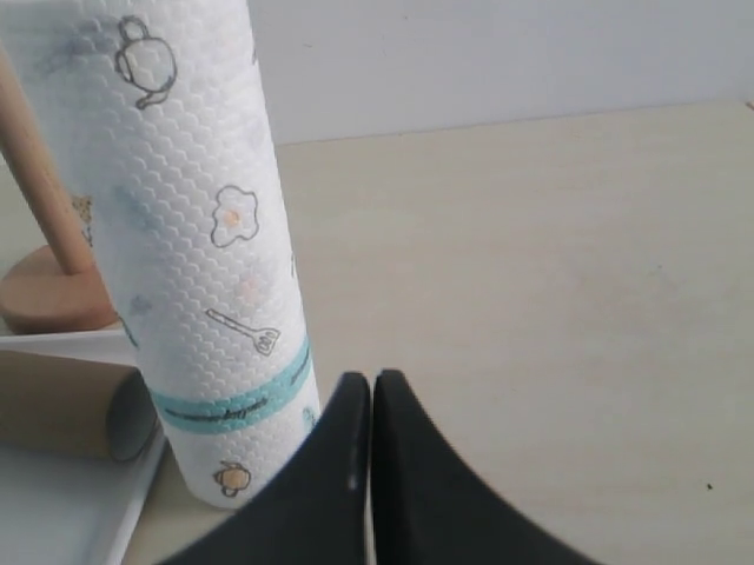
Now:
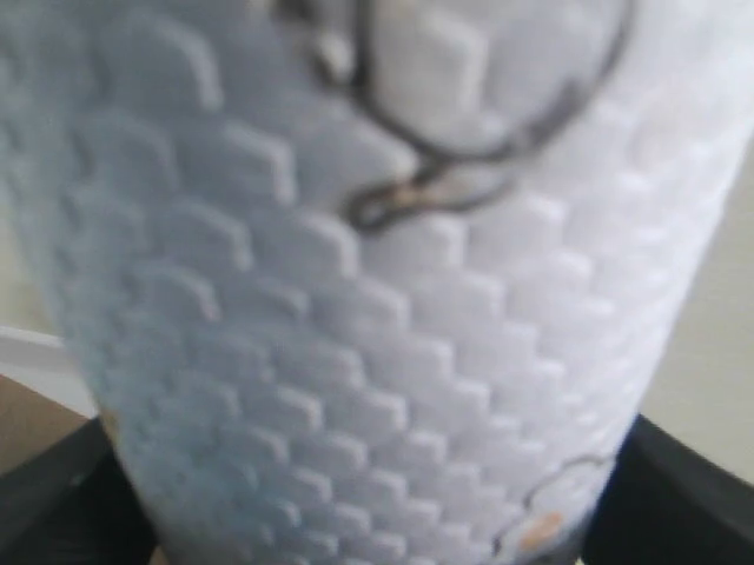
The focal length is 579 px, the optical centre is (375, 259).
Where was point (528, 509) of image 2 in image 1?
[219, 203]
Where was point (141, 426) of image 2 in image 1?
[99, 195]
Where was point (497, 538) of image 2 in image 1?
[213, 215]
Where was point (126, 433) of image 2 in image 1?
[95, 203]
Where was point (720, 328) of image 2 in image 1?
[458, 243]
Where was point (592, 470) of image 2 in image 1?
[242, 197]
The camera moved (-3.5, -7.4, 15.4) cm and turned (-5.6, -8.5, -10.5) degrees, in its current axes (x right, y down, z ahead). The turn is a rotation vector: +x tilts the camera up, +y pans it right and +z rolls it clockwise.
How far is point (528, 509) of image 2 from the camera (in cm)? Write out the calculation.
In image 1: (219, 203)
Lens distortion: small
Corrected for the turn = (219, 203) rotated by (5.6, 8.5, 10.5) degrees = (324, 128)
Shift in y = 128 - 509 = -381 px
Pixels from centre = 128 - 259 = -131 px
Depth = (focal length * move down - pixels from centre * move ahead) / shift = (579 * (-7.4) - (-131) * 15.4) / (-381) = (-4284.6 - (-2017.4)) / (-381) = -2267.2 / (-381) = 6.0 cm
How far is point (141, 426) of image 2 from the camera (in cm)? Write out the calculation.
In image 1: (99, 195)
Lens distortion: small
Corrected for the turn = (99, 195) rotated by (5.6, 8.5, 10.5) degrees = (214, 102)
Shift in y = 102 - 426 = -324 px
Pixels from centre = 102 - 259 = -157 px
Depth = (focal length * move down - pixels from centre * move ahead) / shift = (579 * (-7.4) - (-157) * 15.4) / (-324) = (-4284.6 - (-2417.8)) / (-324) = -1866.8 / (-324) = 5.8 cm
